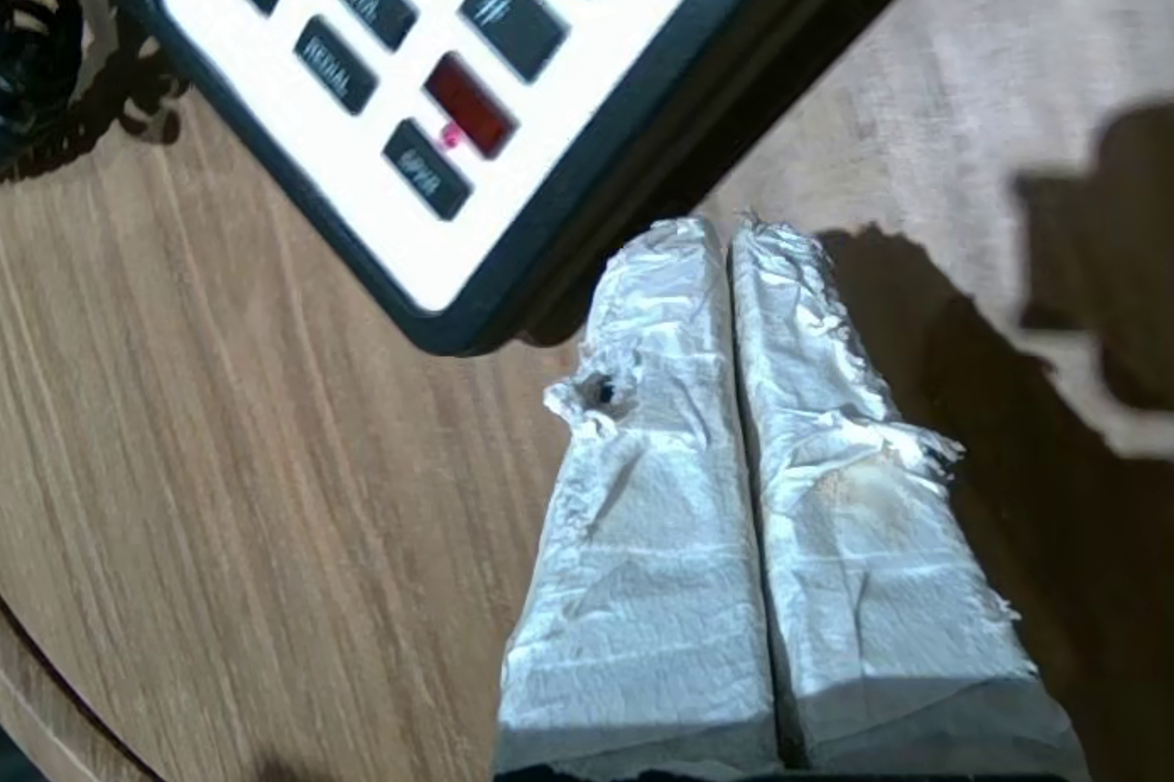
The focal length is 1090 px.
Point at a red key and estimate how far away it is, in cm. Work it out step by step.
Location: (455, 90)
Edge pixels: (436, 68), (502, 143)
Size in the image = √((502 − 436)² + (143 − 68)²) = 100 px
Physical size ≈ 1.4 cm
Distance = focal length × physical size / size in the image = 1090 × 1.4 / 100 = 15.3 cm
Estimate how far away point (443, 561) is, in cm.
21.0
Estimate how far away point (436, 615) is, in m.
0.21
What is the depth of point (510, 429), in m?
0.20
